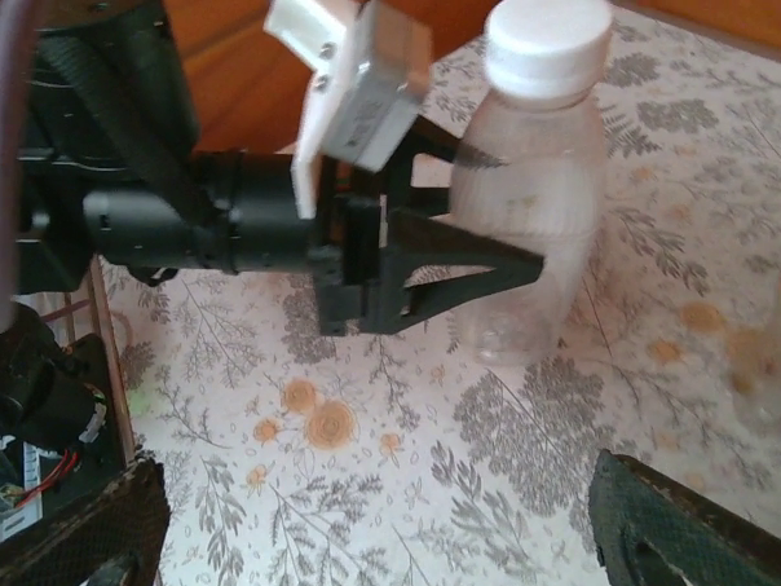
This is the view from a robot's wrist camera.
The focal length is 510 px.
After rotating the image 180 degrees, would the labelled bottle @ 529,167 be shown lower than the white cap @ 546,52? No
With col = 1 - int(2 * x / width), which index would the labelled bottle @ 529,167 get, column 1 or column 0? Column 0
Which of the labelled bottle @ 529,167 or the white cap @ 546,52 would a wiper moving downward from the image's top border reach sooner? The white cap
